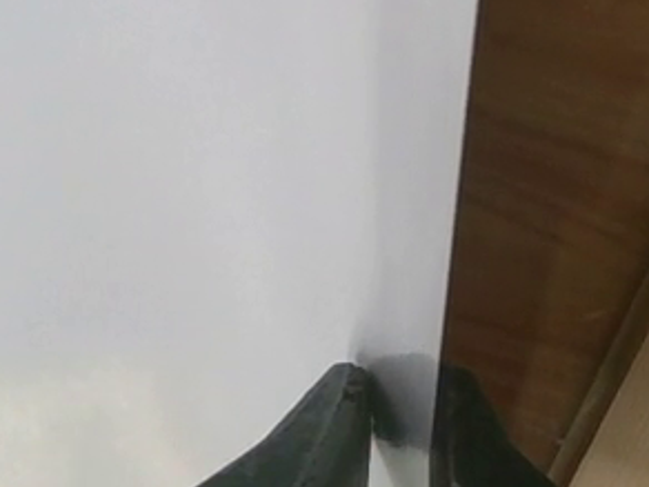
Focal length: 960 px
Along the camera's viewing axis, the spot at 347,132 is 17 centimetres out.
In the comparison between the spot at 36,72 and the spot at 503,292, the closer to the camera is the spot at 503,292.
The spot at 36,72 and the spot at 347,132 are 7 centimetres apart.
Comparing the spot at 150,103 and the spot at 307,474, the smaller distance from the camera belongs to the spot at 307,474.
